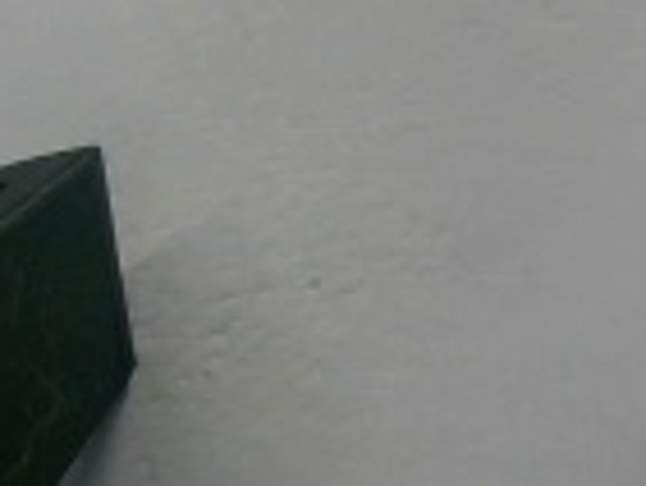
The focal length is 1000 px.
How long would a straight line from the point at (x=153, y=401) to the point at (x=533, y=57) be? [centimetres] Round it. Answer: 5 centimetres
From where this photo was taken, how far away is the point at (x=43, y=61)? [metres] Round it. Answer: 0.12 metres
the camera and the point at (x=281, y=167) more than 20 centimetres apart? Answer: nope
